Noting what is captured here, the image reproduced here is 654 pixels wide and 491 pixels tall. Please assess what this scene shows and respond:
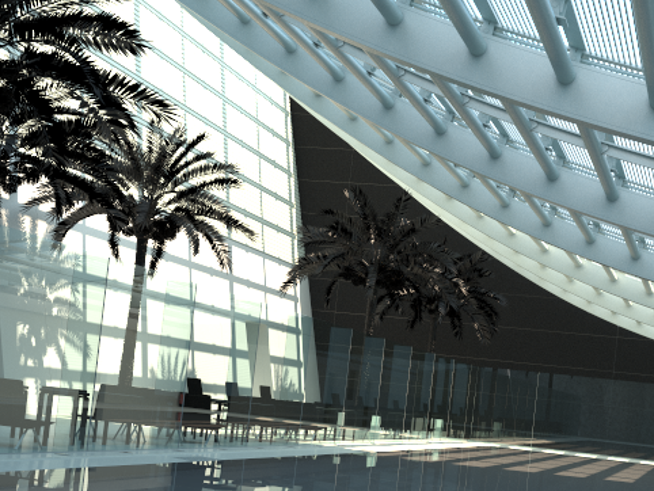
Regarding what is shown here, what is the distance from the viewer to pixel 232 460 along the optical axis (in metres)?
17.9

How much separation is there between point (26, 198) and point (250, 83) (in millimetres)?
16742

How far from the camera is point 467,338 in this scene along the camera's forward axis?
4306 centimetres

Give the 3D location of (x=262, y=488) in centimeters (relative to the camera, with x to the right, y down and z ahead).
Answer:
(-74, 280, 1346)

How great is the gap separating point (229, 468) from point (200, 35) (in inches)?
971

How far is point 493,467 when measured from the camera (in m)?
24.3

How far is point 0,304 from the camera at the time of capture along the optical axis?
45.9ft

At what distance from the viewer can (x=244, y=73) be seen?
42156 mm

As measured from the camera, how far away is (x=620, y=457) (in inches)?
1552

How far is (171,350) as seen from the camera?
719 inches

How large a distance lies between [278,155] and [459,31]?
32.9 metres

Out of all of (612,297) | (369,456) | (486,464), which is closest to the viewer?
(369,456)

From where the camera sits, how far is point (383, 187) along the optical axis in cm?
4493

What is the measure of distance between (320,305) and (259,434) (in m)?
23.1

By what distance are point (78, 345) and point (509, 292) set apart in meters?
28.9

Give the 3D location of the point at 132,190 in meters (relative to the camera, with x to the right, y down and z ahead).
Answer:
(-5.13, -1.40, 32.12)

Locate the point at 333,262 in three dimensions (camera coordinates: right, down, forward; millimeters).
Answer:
(175, 478, 31715)

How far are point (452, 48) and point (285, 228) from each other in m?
31.6

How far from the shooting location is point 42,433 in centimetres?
1495

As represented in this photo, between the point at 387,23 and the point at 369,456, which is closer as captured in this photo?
the point at 387,23

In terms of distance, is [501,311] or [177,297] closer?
[177,297]

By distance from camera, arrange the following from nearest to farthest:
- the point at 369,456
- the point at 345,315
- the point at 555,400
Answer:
the point at 369,456, the point at 555,400, the point at 345,315

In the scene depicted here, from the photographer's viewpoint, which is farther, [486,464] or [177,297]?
[486,464]
